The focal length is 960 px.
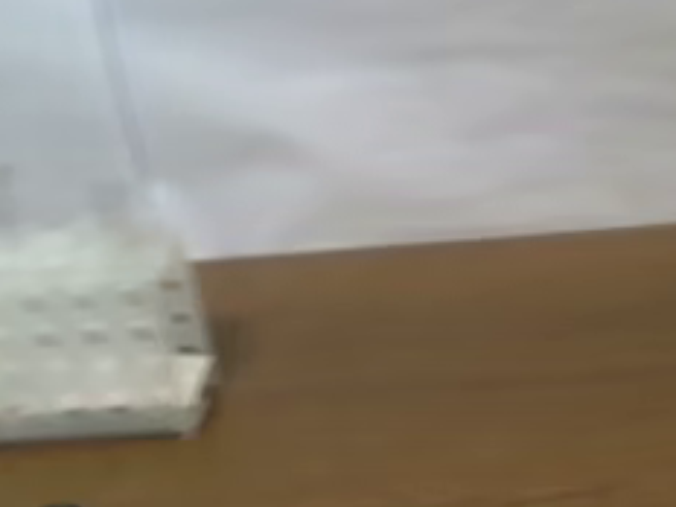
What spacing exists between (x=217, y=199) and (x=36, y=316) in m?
0.20

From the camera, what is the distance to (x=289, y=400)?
1.660ft

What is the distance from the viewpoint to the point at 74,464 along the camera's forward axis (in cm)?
48.9

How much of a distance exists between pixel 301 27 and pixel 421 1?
0.239 ft

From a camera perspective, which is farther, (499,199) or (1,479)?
(499,199)

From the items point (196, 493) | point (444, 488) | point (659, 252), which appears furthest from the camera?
point (659, 252)

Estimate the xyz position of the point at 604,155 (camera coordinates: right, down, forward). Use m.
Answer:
(0.173, -0.064, 0.603)

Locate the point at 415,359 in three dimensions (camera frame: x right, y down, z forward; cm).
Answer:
(4.3, 5.8, 52.0)

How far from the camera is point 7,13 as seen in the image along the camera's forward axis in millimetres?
612

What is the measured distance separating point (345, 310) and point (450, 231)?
0.338 ft

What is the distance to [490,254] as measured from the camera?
0.62 m

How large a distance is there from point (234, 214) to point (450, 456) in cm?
26.8

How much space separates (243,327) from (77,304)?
131 millimetres

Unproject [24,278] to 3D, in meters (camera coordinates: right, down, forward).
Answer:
(-0.134, 0.011, 0.468)

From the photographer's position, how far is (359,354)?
53.5 cm

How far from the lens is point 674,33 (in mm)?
560

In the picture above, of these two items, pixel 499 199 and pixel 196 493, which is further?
pixel 499 199

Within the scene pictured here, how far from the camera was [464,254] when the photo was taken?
62.5cm

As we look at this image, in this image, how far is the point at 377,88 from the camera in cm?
60.3

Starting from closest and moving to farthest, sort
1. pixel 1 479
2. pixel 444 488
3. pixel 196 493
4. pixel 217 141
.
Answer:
pixel 444 488 < pixel 196 493 < pixel 1 479 < pixel 217 141

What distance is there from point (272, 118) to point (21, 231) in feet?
0.57

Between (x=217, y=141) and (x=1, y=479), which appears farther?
(x=217, y=141)

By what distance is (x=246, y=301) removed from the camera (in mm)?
612
